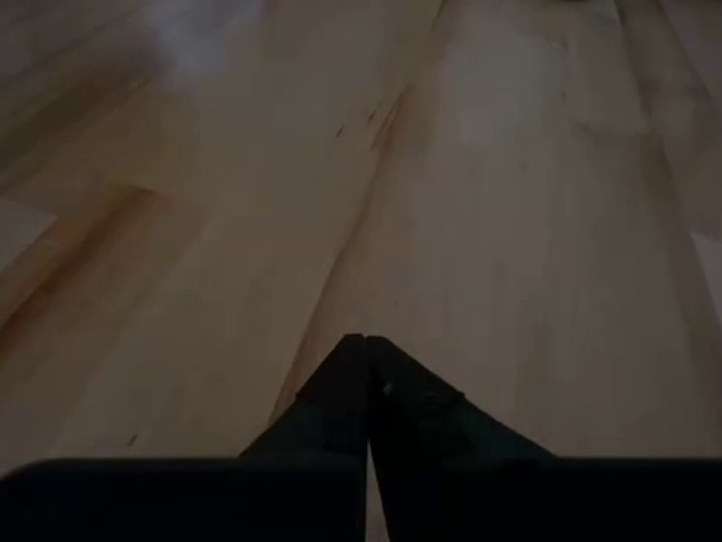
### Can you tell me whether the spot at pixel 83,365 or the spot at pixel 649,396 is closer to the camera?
spot at pixel 83,365

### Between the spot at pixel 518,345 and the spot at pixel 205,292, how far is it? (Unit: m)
0.103

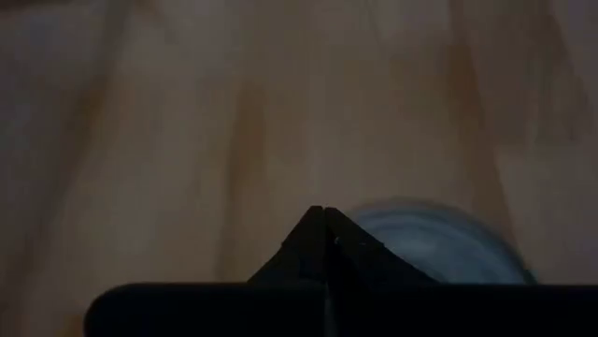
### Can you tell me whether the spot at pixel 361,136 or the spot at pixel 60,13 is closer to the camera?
spot at pixel 361,136

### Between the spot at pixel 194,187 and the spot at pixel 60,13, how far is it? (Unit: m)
0.253

